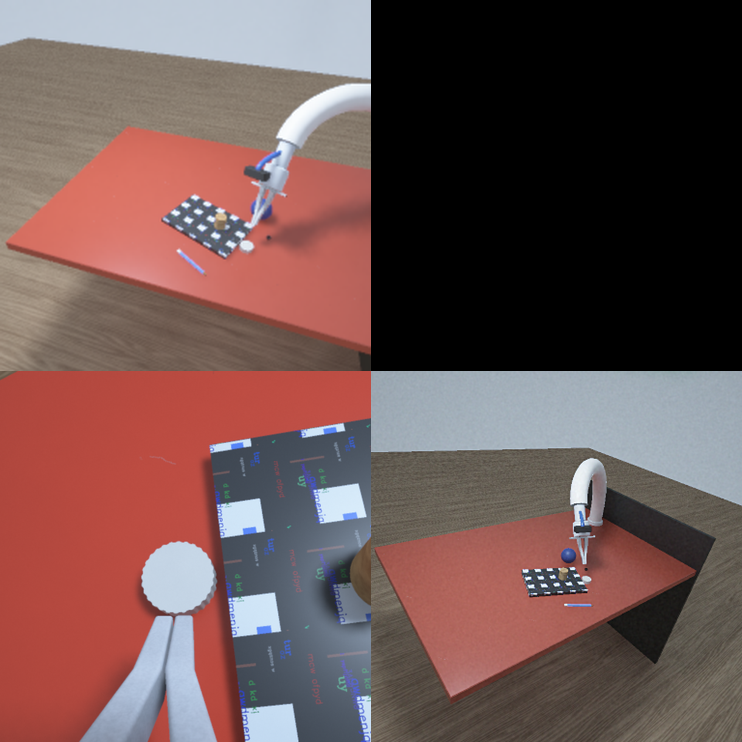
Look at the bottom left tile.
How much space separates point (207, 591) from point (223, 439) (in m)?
0.10

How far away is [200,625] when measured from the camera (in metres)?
0.20

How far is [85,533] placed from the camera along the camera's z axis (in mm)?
225

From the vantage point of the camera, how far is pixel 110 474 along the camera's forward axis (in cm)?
23.4

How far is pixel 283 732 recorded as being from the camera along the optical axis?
0.16m

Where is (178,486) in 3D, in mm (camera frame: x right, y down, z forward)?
(-4, -41, 223)

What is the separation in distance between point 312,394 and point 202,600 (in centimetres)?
14.1

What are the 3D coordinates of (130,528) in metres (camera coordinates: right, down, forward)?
(-0.031, -0.016, 0.221)

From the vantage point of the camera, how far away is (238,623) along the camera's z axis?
0.18 metres

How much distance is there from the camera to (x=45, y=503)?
23.6 centimetres

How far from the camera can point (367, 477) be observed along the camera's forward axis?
18.9 centimetres

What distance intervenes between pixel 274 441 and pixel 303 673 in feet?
0.40

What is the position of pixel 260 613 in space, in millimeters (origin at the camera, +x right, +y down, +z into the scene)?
(36, 27, 179)

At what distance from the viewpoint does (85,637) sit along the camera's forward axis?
20.7 centimetres

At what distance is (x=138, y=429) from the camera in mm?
240

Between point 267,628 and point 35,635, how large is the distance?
0.410ft

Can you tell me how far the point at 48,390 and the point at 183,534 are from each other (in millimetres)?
143
